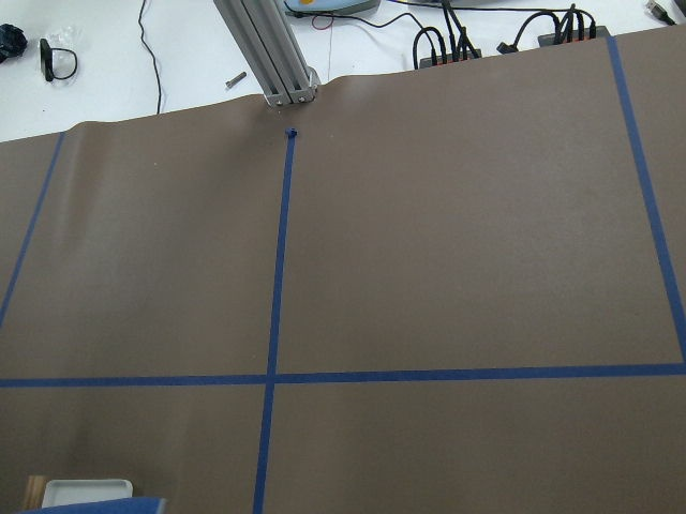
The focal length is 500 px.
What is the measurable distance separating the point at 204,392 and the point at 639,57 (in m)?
0.62

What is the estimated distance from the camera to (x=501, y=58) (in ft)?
2.05

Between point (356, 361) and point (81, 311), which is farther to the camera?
point (81, 311)

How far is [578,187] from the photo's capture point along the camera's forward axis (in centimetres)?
52.5

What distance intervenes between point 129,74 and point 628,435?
101.6cm

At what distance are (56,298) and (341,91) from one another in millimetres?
470

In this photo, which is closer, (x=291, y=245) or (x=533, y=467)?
(x=533, y=467)

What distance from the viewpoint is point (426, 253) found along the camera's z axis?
540mm

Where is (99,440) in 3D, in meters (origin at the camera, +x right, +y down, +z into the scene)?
(-0.273, 0.207, 0.551)

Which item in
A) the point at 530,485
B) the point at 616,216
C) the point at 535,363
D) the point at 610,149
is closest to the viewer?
the point at 530,485

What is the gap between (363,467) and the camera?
1.529 ft

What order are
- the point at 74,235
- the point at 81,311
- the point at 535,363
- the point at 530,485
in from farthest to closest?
the point at 74,235 > the point at 81,311 > the point at 535,363 > the point at 530,485

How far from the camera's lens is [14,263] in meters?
0.70

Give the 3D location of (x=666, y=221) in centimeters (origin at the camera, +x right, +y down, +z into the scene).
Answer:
(31.7, -3.4, 48.7)

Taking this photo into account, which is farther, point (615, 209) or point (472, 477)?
point (615, 209)

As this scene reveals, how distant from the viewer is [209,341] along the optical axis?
22.32 inches

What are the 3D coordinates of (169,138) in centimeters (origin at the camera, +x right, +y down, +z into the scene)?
(-25.5, -17.1, 72.4)

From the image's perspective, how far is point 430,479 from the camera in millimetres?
447

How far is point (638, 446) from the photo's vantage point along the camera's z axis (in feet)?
1.36

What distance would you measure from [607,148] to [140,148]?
0.62 meters

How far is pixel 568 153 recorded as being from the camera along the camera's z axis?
0.55 m

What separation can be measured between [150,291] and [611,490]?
0.53m

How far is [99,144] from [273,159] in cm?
30.4
